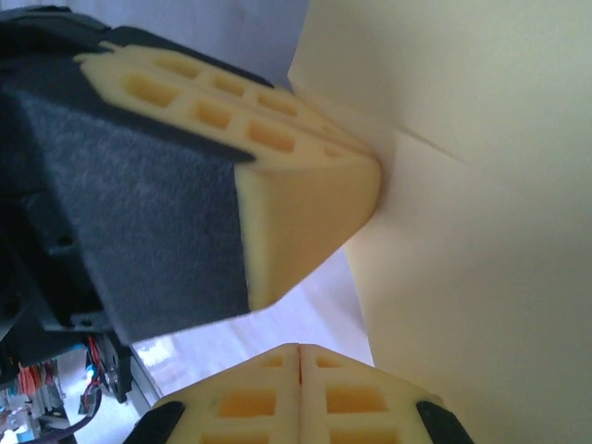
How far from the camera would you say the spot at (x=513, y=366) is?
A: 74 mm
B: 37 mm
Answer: A
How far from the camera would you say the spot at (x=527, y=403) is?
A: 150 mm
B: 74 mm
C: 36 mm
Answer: B
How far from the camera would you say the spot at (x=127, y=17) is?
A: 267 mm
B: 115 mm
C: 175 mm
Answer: C
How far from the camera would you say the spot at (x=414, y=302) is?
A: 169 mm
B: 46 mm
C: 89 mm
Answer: C
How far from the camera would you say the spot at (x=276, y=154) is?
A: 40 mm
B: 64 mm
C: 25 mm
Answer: B
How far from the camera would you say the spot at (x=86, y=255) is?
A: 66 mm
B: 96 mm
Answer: A
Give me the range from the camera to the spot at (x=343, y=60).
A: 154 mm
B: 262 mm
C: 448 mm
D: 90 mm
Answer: D
